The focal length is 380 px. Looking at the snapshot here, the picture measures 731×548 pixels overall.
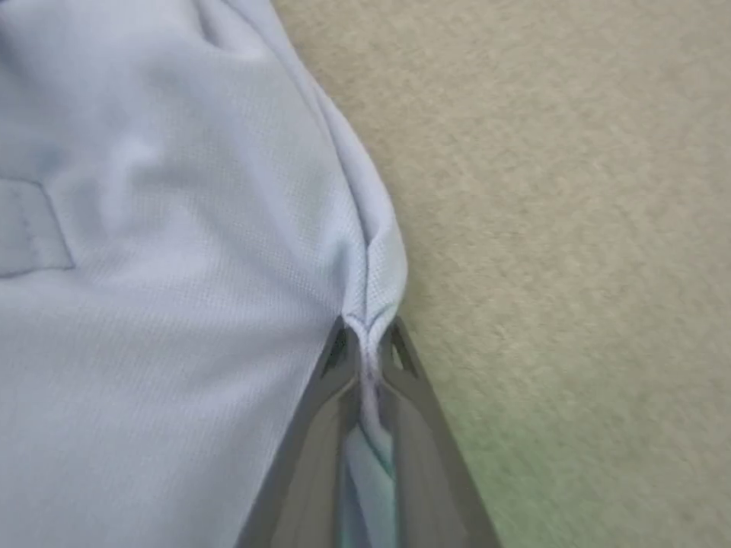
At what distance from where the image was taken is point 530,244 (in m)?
0.115

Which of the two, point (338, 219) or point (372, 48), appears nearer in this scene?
point (338, 219)

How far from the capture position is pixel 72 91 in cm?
10.9

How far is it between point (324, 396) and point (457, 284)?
0.057m

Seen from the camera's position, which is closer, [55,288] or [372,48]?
[55,288]

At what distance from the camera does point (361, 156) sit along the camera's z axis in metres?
0.113

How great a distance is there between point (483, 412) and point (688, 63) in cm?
14.7

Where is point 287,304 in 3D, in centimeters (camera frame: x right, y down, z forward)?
(-2.2, 0.8, 10.4)

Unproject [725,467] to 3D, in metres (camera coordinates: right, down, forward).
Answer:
(0.105, 0.056, 0.098)

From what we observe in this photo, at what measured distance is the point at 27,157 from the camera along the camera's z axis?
106 millimetres

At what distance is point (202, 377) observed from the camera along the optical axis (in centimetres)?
9.4

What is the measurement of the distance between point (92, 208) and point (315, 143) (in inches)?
2.51

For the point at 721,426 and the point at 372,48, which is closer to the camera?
the point at 721,426

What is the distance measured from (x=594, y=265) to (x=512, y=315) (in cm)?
3.1

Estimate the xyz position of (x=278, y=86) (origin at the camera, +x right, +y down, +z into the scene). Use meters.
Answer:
(-0.024, -0.052, 0.107)

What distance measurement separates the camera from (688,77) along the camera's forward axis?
13.3 cm

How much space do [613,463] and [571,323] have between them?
41 millimetres

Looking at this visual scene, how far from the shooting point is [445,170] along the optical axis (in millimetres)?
121

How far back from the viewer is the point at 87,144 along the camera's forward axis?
4.25 inches

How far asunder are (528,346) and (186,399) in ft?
0.310

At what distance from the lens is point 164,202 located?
10.4 cm
